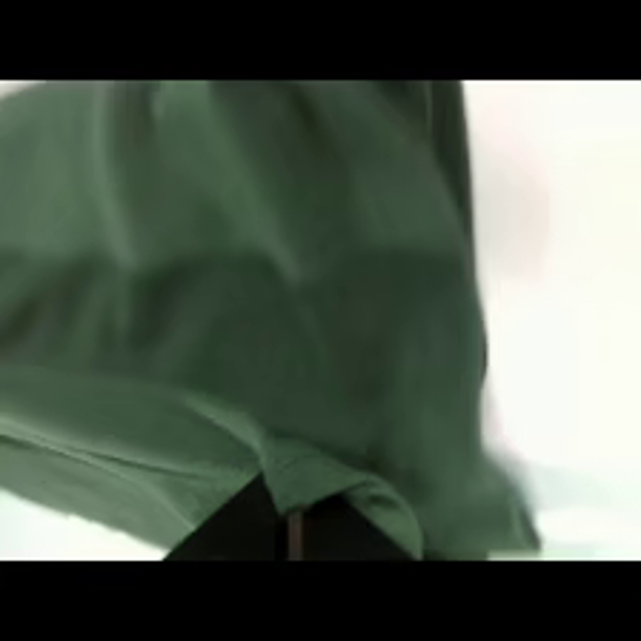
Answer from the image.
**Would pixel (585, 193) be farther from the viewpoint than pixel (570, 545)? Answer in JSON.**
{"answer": false}

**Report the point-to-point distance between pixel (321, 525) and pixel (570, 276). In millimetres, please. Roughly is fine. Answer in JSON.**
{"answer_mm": 91}

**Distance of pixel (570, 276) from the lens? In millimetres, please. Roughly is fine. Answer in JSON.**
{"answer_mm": 170}

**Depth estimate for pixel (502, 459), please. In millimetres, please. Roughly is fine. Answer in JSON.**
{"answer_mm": 199}

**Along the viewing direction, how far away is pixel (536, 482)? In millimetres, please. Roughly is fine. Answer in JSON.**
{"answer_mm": 195}

